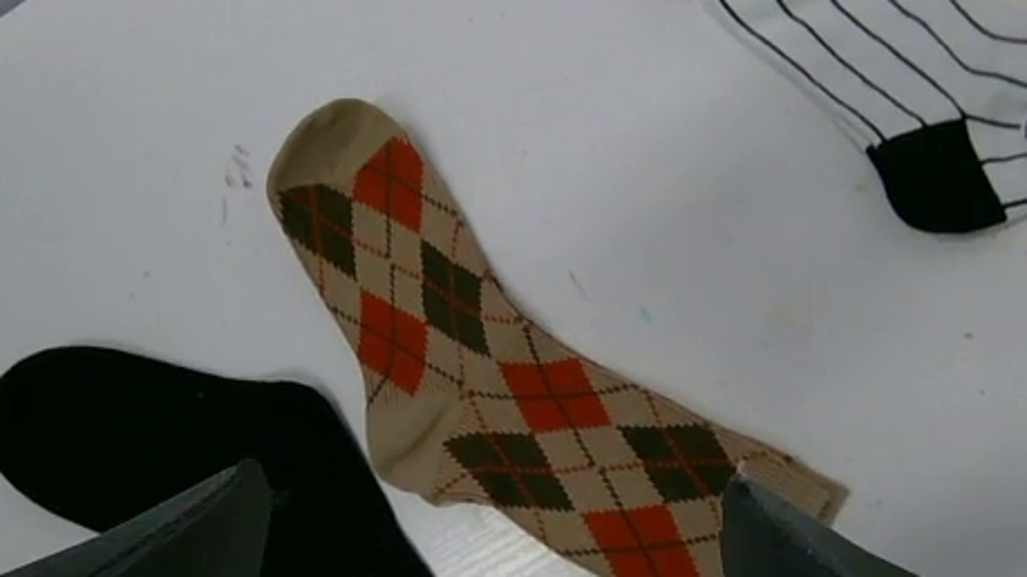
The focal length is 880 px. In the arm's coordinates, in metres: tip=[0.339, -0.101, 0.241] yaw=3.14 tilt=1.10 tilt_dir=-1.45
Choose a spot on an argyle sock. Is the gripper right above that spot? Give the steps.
Argyle sock: pixel (488, 412)
Spot straight below the gripper: (640, 543)
Offset right in the image ≈ -0.064 m
Offset up in the image ≈ 0.056 m
Image right, in the arm's axes = (cos(yaw), sin(yaw)) = (cos(3.14), sin(3.14)) = (-1.000, 0.002)
Image up, in the arm's axes = (-sin(yaw), cos(yaw)) = (-0.002, -1.000)
Move = offset right * image right + offset up * image up = -0.064 * (-1.000, 0.002) + 0.056 * (-0.002, -1.000) = (0.064, -0.056) m
Target = tip + move = (0.339, -0.101) + (0.064, -0.056) = (0.403, -0.157) m
Length of the move = sqrt(0.064^2 + (-0.056)^2) = 0.085 m
Lined up (within 0.02 m)? 0.085 >= 0.02, so no
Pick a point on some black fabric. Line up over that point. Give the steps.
Black fabric: pixel (929, 171)
Spot straight below the gripper: (640, 543)
Offset right in the image ≈ 0.119 m
Offset up in the image ≈ 0.147 m
Image right, in the arm's axes = (cos(yaw), sin(yaw)) = (cos(3.14), sin(3.14)) = (-1.000, 0.002)
Image up, in the arm's axes = (-sin(yaw), cos(yaw)) = (-0.002, -1.000)
Move = offset right * image right + offset up * image up = 0.119 * (-1.000, 0.002) + 0.147 * (-0.002, -1.000) = (-0.119, -0.147) m
Target = tip + move = (0.339, -0.101) + (-0.119, -0.147) = (0.220, -0.248) m
Length of the move = sqrt((-0.119)^2 + (-0.147)^2) = 0.189 m
Lined up to begin with (within 0.02 m)? 0.189 >= 0.02, so no
